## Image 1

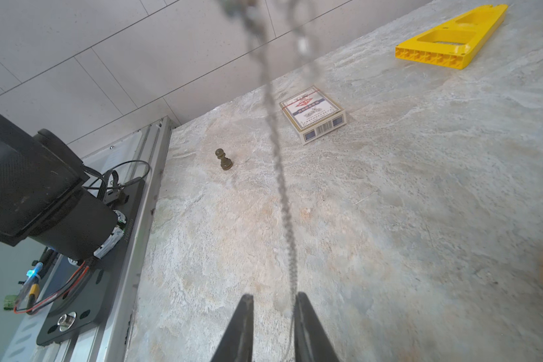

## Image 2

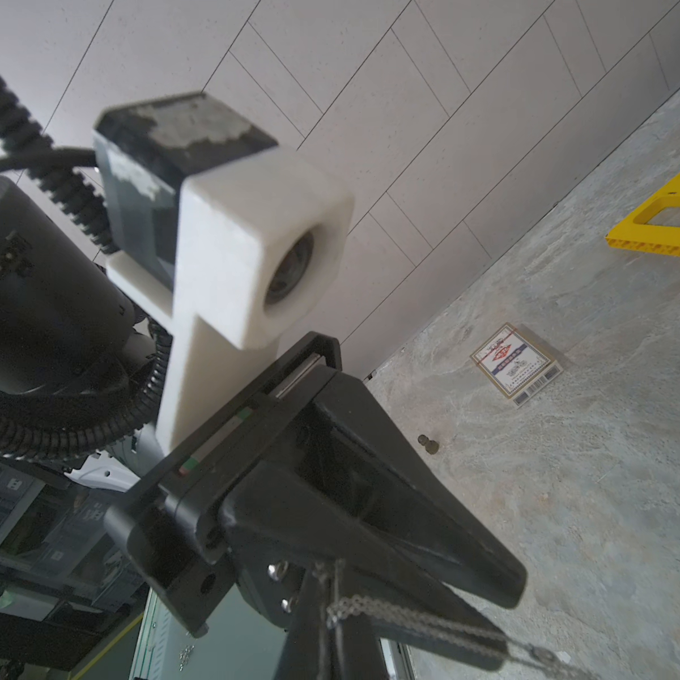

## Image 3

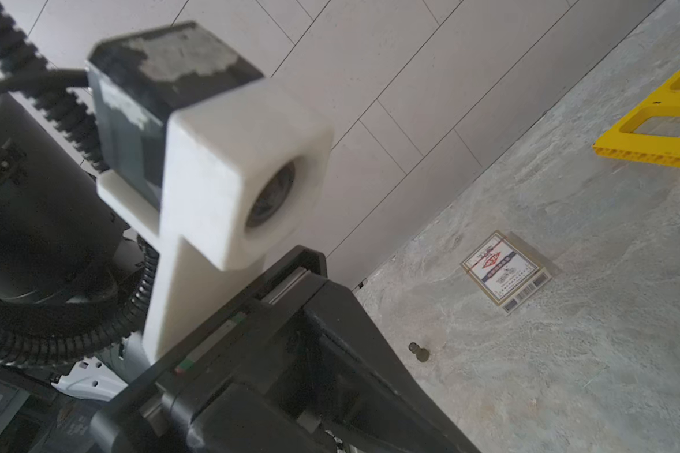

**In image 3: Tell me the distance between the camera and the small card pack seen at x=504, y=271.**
439 millimetres

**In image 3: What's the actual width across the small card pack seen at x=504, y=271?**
83 millimetres

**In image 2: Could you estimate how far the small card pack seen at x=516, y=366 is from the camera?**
429 millimetres

